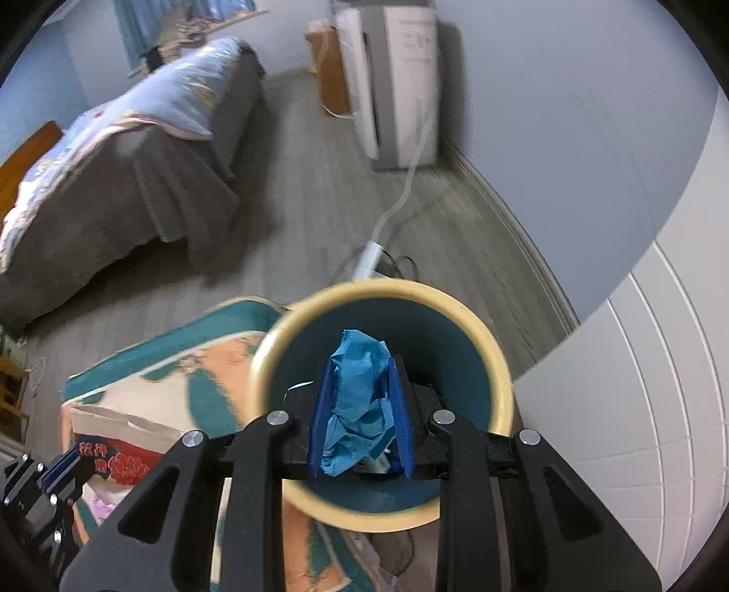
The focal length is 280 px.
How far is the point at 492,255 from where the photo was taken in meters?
0.642

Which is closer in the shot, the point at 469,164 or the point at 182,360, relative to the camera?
the point at 182,360

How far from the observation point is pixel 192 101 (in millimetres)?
552

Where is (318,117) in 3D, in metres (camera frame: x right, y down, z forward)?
(-0.225, -0.971, 1.266)

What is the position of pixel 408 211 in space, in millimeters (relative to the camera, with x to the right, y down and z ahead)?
(134, -245, 759)

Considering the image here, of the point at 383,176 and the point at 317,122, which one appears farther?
the point at 317,122

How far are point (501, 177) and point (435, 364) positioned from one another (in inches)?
20.74

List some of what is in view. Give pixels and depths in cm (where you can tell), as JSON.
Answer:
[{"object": "wrapper", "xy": [123, 449]}, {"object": "crumpled blue paper", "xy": [360, 396], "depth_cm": 11.3}]

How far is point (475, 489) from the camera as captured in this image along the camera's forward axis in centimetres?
4.9

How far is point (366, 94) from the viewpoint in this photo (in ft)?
2.156

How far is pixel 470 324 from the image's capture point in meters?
0.274

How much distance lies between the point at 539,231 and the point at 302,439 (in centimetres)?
63.5

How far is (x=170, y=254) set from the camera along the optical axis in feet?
2.653

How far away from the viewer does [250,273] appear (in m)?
0.707

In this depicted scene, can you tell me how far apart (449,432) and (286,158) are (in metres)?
1.185

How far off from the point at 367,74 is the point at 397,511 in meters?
0.908

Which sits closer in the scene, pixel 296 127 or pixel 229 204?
pixel 229 204

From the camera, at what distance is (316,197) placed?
0.846 m
